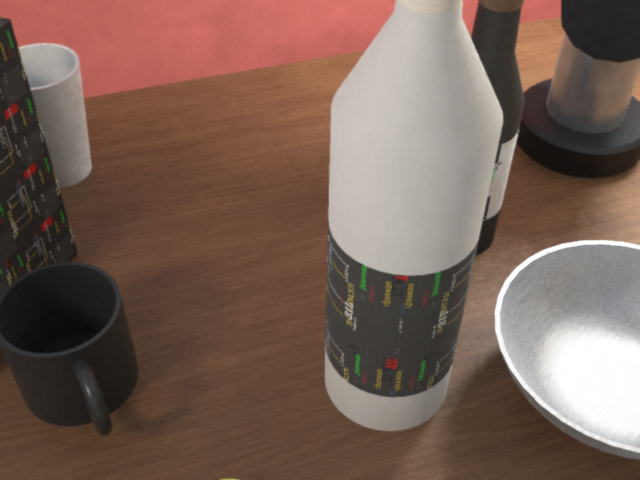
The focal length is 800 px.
Prompt: please estimate depth for pixel (201, 221)
A. 0.69 metres
B. 1.04 metres
C. 0.30 metres
D. 0.46 metres
Response: A

Prompt: please estimate depth for pixel (387, 11)
A. 1.15 metres
B. 0.65 metres
C. 2.03 metres
D. 3.58 metres
Response: A

Prompt: please estimate depth for the mug at (64, 323)
A. 0.32 metres
B. 0.58 metres
C. 1.06 metres
Response: B

Prompt: please estimate depth for the cup at (59, 108)
A. 0.18 metres
B. 0.09 metres
C. 0.34 metres
D. 0.66 metres
Response: D

